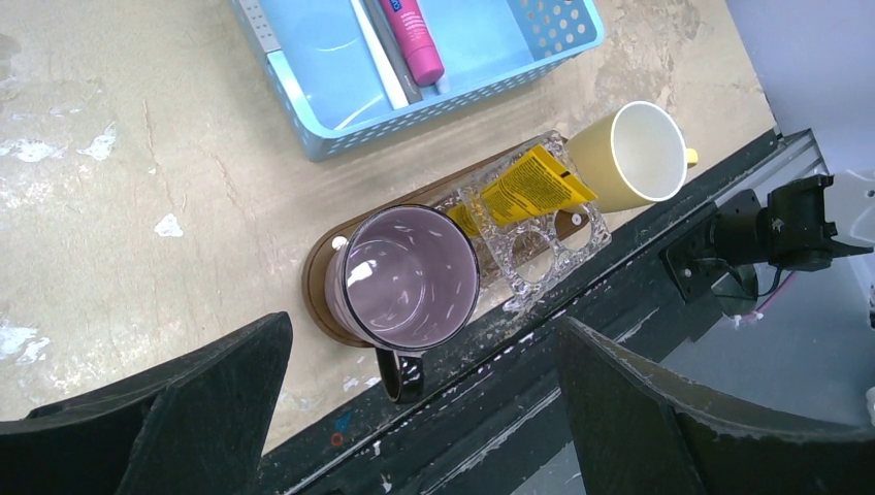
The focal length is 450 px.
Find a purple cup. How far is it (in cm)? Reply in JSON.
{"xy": [402, 277], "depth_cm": 35.0}
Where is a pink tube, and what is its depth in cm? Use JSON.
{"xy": [409, 35], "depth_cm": 38.8}
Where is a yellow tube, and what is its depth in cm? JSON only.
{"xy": [536, 190], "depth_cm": 26.4}
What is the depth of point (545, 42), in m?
0.452
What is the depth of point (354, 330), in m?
0.266
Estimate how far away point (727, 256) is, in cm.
51.6
